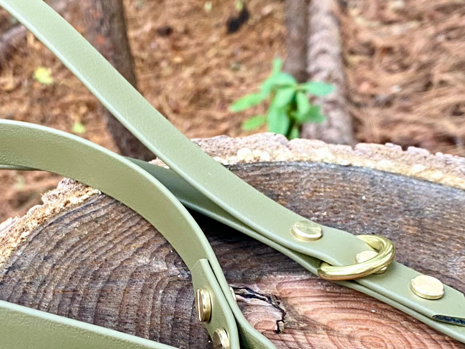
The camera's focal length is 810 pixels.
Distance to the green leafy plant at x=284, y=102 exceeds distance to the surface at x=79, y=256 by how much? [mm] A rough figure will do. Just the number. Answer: 591
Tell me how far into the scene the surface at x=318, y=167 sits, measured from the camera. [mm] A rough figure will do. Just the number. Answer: 869
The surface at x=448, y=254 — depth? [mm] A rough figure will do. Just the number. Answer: 778
